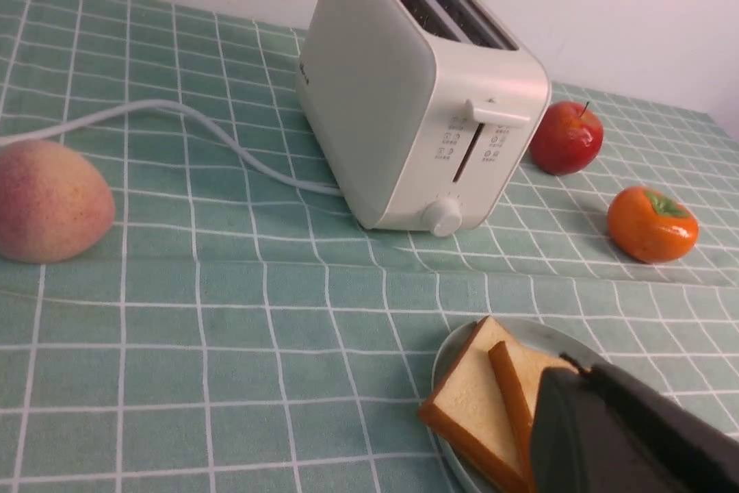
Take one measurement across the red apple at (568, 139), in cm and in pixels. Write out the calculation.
Real span ≈ 8.6 cm
Edge pixels: (551, 174), (587, 103)
Span in the image = sqrt((587 - 551)^2 + (174 - 103)^2) = 80 px
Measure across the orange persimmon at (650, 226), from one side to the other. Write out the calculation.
Real span ≈ 6.7 cm
Edge pixels: (633, 257), (668, 197)
Span in the image = sqrt((668 - 633)^2 + (257 - 197)^2) = 69 px
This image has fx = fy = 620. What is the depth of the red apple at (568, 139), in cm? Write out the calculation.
Depth = focal length * real span / span in the image = 620 * 8.6 / 80 = 66.7 cm
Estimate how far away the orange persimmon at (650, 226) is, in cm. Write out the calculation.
Depth = focal length * real span / span in the image = 620 * 6.7 / 69 = 60.2 cm
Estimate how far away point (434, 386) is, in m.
0.401
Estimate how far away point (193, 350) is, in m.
0.385
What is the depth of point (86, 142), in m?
0.481
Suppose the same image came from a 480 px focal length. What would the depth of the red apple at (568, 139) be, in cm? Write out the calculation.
Depth = focal length * real span / span in the image = 480 * 8.6 / 80 = 51.6 cm
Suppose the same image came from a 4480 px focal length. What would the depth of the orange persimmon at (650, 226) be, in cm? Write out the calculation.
Depth = focal length * real span / span in the image = 4480 * 6.7 / 69 = 435.0 cm
